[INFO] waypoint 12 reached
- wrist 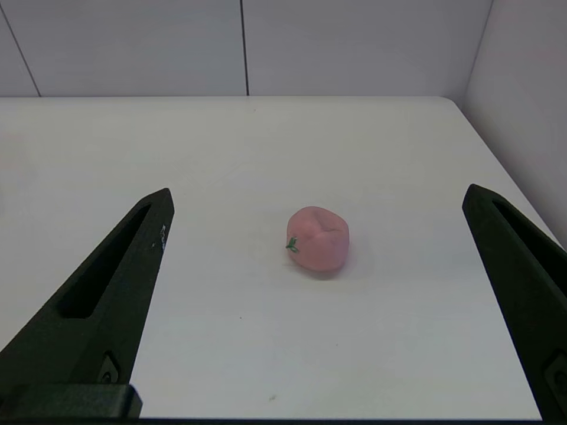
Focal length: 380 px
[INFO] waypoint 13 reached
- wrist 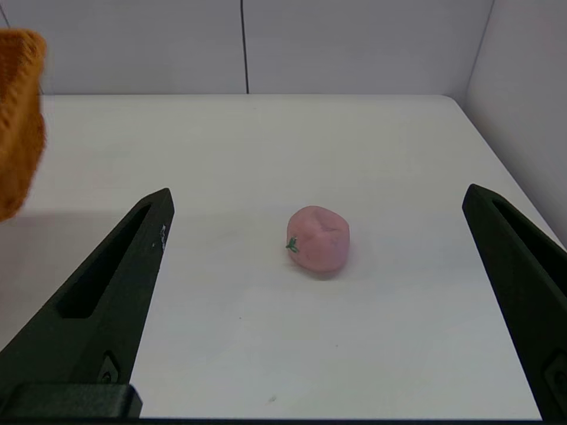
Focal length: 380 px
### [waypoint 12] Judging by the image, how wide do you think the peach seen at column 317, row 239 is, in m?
About 0.053 metres across.

